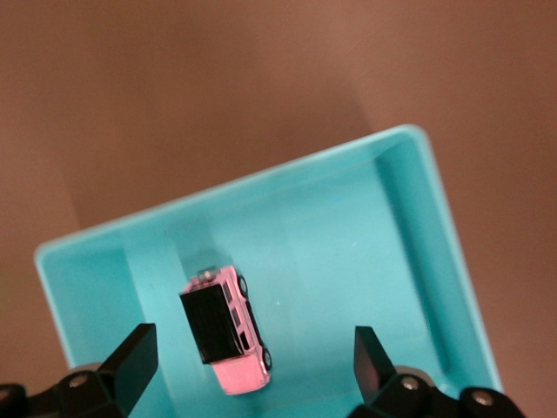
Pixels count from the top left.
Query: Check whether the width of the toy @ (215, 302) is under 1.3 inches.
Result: no
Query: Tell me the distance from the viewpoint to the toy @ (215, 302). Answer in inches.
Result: 11.6 inches
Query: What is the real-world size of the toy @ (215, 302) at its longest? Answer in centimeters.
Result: 12.1 centimeters
